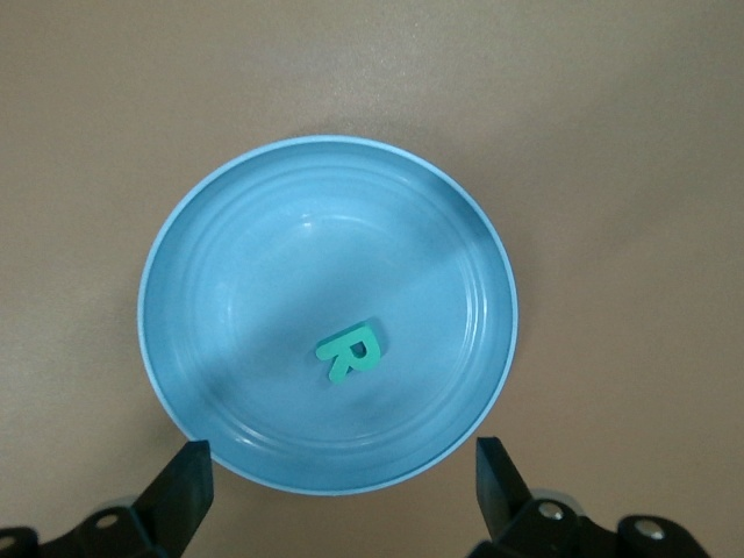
**Question:** Tell me how far the end effector's fingertips are from the blue plate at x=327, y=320. (in cm) Just the number.
**Answer:** 10.0

